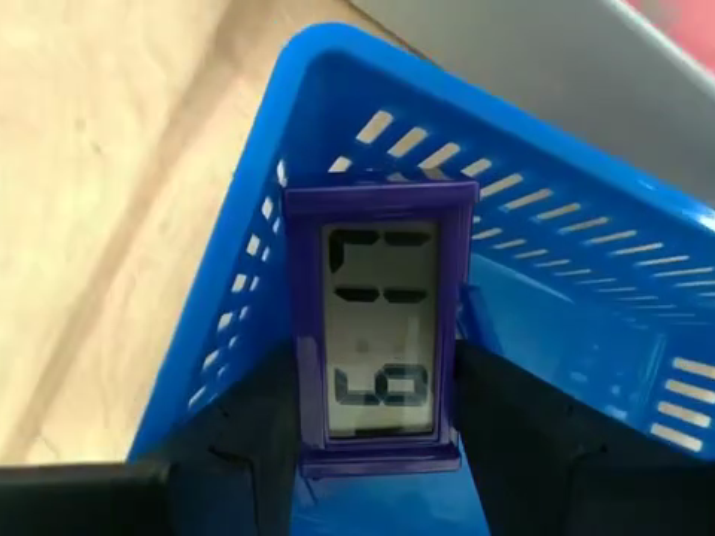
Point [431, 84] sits 8 centimeters from the camera.
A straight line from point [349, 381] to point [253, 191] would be 4 centimeters long.
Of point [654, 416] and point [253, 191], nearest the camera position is point [253, 191].
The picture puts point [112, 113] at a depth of 11 centimeters.
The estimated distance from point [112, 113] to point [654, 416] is 18 centimeters.
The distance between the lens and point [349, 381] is 10 centimeters.
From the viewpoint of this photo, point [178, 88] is 12 centimeters away.
